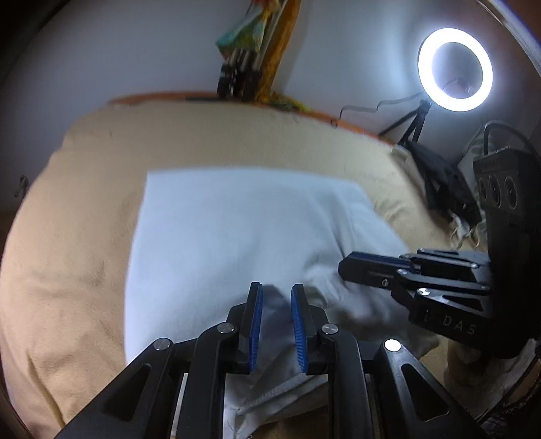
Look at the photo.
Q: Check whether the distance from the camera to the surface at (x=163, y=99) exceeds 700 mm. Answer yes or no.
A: No.
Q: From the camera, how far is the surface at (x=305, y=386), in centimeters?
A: About 10.2 cm.
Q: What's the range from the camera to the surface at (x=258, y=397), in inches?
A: About 3.7 in.
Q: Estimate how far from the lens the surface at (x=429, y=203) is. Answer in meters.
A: About 0.316 m.
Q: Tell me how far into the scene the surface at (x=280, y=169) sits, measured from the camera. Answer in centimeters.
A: About 23.1 cm.
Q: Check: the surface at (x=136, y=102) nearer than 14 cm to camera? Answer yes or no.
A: No.
